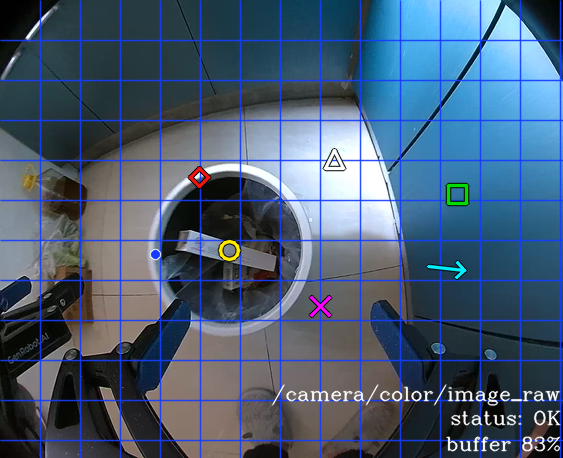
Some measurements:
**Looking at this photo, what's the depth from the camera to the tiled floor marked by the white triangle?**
It's roughly 59.1 centimetres from the lens.

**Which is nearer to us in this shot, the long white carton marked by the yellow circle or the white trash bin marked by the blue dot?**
The white trash bin is in front.

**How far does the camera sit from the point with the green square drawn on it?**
Close to 23.9 centimetres.

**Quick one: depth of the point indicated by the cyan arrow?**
About 23.9 centimetres.

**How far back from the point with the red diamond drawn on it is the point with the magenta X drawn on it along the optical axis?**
The point with the magenta X drawn on it sits 21.9 centimetres further back.

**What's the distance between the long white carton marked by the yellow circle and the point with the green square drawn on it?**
roughly 39.1 centimetres

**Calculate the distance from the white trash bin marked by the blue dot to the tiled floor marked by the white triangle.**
I'd say 52.4 centimetres.

